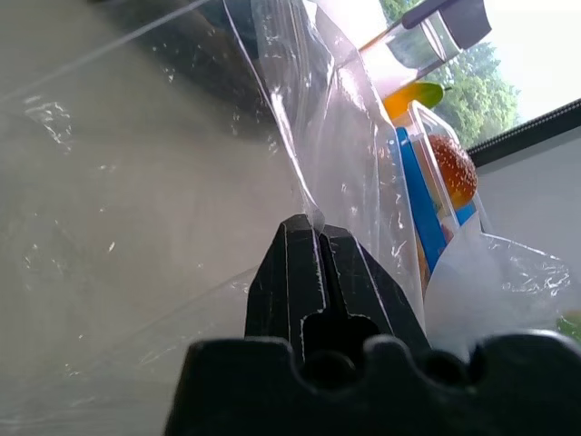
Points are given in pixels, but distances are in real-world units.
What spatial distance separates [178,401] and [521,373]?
0.050 meters

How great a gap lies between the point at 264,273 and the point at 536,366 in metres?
0.047

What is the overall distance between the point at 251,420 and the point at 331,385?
18mm

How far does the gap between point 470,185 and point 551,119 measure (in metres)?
0.432

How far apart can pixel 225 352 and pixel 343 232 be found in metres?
0.042

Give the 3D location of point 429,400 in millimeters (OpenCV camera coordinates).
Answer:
(21, 26, 51)

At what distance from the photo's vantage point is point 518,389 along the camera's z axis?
4.9 cm

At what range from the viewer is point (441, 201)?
242 millimetres

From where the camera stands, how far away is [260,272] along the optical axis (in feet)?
0.242

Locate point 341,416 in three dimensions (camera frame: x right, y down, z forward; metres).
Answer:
(0.008, 0.028, 0.049)

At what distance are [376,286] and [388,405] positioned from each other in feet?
0.080

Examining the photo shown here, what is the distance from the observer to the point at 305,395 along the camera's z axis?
0.053 metres

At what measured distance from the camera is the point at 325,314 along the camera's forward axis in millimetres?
65

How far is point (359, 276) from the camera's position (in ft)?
0.238

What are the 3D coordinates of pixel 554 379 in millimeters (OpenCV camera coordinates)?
(37, 22, 49)

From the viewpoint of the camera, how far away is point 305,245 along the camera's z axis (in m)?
0.080

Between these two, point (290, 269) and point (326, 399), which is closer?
point (326, 399)

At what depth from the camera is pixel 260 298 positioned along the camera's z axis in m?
0.068

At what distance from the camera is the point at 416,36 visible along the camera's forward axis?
30.6cm
